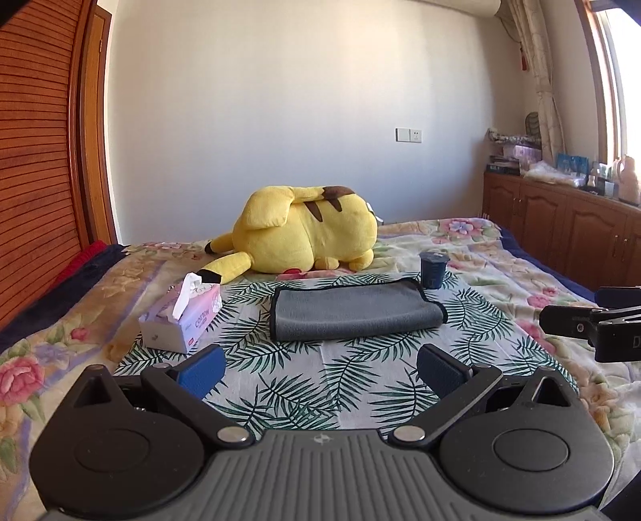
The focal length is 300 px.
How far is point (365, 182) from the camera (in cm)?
173.4
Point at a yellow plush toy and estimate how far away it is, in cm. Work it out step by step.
Position in the image: (285, 229)
Opposite edges: (281, 186), (289, 269)
Size in pixels = √((289 − 281)² + (269 − 186)²) = 83 px
Physical size ≈ 21.6 cm
Depth = focal length × physical size / size in pixels = 300 × 21.6 / 83 = 78.1 cm
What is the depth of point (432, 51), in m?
1.419
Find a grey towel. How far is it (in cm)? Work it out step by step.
Position in the image: (341, 311)
Opposite edges: (270, 316), (439, 303)
Size in pixels = √((439 − 270)² + (316 − 303)²) = 169 px
Physical size ≈ 29.2 cm
Depth = focal length × physical size / size in pixels = 300 × 29.2 / 169 = 51.8 cm
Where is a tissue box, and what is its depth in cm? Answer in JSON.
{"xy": [165, 335], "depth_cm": 40.6}
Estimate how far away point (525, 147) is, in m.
1.420
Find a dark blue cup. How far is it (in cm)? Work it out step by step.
Position in the image: (432, 261)
Opposite edges: (434, 252), (434, 289)
Size in pixels = 289 − 252 = 37 px
Physical size ≈ 8.0 cm
Depth = focal length × physical size / size in pixels = 300 × 8.0 / 37 = 64.9 cm
